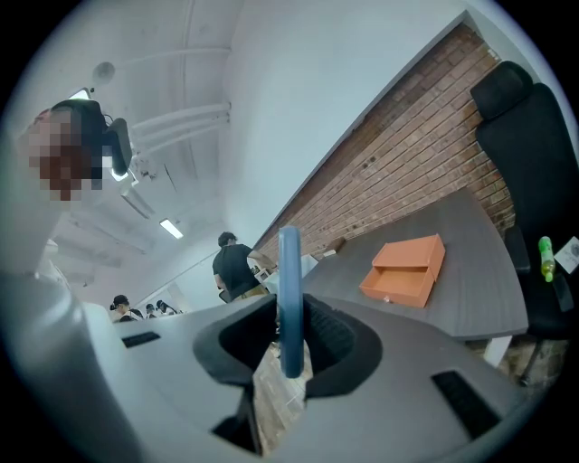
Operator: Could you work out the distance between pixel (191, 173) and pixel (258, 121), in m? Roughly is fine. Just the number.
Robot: 1.85
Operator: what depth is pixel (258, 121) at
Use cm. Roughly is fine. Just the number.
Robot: 111
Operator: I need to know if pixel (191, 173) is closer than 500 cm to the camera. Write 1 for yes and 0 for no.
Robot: 1
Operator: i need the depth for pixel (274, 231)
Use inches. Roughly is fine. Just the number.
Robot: 90
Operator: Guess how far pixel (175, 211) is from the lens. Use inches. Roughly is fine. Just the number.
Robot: 105
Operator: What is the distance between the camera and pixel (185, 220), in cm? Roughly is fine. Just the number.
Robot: 322
